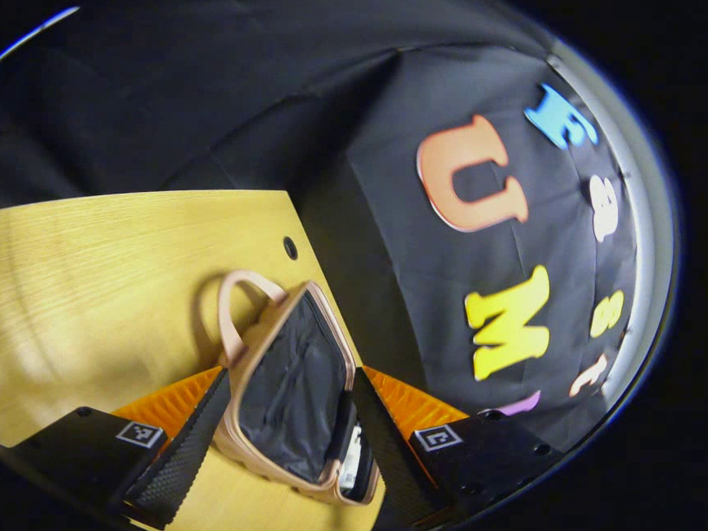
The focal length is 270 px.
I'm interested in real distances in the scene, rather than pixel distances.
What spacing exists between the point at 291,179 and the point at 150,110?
1.210 ft

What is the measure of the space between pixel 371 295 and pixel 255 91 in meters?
0.58

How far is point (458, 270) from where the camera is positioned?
0.58 m

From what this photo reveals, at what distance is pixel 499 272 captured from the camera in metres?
0.57

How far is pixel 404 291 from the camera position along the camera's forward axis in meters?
0.61

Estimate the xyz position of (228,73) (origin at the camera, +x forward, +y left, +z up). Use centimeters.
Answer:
(29.0, 19.4, 39.0)

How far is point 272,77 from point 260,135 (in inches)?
6.58

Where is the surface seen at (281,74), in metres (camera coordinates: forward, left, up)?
(0.348, 0.111, 0.416)

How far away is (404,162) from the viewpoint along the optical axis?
1.712 ft

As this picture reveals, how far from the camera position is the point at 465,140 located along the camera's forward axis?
0.49 m

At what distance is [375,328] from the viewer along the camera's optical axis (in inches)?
25.78

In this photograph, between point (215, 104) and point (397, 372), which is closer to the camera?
point (215, 104)

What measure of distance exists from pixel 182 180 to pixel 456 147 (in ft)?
2.19

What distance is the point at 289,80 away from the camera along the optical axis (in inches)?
14.74

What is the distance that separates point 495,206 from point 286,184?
1.640 feet

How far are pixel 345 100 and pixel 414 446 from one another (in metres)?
0.61

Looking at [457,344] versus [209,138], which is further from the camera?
[457,344]

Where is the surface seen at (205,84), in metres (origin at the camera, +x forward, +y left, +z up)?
(0.291, 0.239, 0.373)

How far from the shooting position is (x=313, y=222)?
23.22 inches

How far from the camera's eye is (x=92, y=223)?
4.70 inches

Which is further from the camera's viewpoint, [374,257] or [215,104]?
[374,257]
